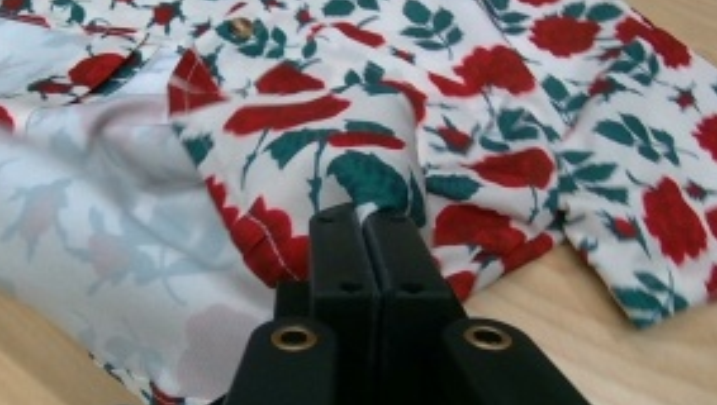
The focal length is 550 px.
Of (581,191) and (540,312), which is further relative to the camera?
(581,191)

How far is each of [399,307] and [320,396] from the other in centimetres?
2.2

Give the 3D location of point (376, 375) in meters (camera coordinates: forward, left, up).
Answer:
(0.082, -0.002, -0.026)

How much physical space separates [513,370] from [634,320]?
15.7 cm

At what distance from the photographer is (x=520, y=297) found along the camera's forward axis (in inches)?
8.26

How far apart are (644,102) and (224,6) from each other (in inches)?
8.35

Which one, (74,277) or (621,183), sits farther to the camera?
(621,183)

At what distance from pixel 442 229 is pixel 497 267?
0.03 meters

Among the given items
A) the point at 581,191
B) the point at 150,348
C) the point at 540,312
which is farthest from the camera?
the point at 581,191

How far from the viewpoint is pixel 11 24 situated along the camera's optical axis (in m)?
0.25

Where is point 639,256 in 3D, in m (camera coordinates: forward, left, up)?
(0.214, -0.103, -0.020)

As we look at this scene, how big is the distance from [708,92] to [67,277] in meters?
0.29

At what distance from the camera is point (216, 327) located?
0.16 meters

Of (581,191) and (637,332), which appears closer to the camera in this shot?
(637,332)

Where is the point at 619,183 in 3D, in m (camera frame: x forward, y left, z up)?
(0.239, -0.106, 0.007)

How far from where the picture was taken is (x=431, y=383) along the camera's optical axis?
8.1 cm

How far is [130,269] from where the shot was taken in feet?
0.55

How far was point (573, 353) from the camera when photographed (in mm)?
199

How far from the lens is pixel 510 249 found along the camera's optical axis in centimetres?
21.5

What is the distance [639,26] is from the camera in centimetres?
30.2

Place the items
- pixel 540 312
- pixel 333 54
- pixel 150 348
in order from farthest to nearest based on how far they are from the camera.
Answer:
1. pixel 333 54
2. pixel 540 312
3. pixel 150 348

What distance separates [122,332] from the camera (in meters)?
0.17

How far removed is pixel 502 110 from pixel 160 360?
0.608ft
